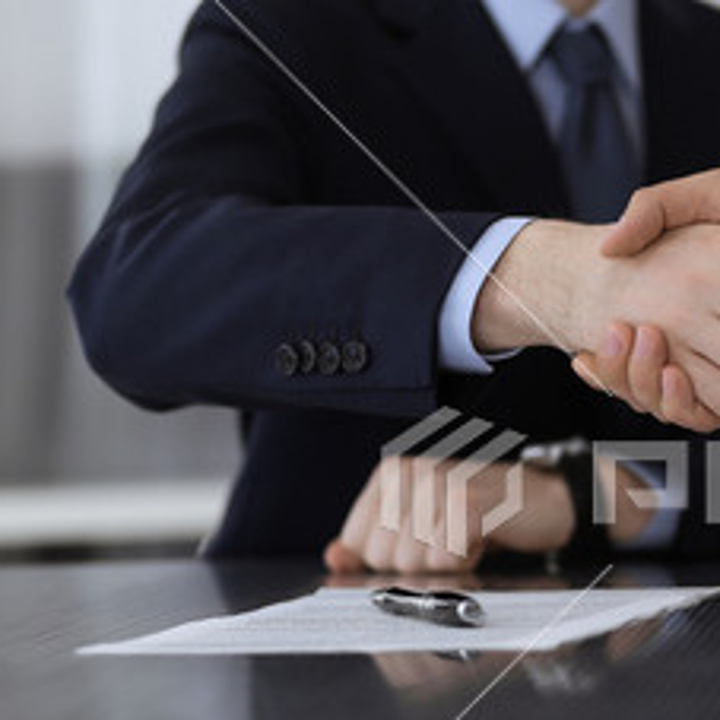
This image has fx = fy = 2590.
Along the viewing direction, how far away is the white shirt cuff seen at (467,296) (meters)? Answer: 1.490
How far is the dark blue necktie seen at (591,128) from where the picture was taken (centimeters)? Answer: 185.6
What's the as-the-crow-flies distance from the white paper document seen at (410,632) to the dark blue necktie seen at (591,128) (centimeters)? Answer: 76.2
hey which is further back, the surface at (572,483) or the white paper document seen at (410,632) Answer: surface at (572,483)
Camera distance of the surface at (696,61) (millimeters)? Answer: 1931
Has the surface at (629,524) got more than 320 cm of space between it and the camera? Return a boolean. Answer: false
